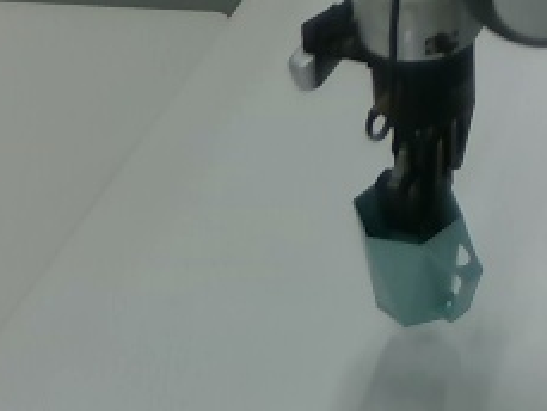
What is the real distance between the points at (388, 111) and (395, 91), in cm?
2.0
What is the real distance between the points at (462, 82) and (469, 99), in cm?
2.1
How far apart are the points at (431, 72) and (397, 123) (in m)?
0.05
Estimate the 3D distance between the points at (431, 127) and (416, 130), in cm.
2.3
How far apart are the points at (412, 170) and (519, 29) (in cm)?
23.8
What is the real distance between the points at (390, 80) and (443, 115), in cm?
4.7
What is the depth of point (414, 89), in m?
1.02
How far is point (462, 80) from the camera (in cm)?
102.5
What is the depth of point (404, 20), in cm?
97.7
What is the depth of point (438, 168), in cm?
108.5
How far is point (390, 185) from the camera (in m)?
1.06
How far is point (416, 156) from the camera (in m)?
1.06
